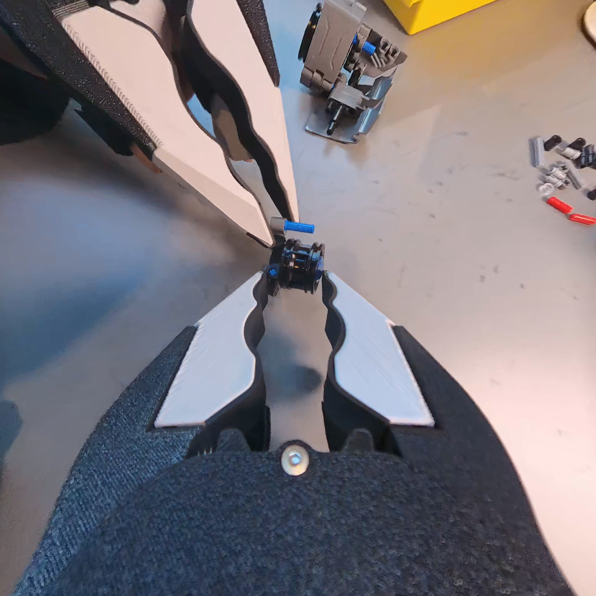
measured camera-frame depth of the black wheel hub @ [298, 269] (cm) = 13.7
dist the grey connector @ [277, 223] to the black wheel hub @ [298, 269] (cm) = 2.8
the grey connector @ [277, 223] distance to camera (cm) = 13.8
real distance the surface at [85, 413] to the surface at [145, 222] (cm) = 12.5
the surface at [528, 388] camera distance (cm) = 15.6
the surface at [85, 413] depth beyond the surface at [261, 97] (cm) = 3.4
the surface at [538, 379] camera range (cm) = 15.8
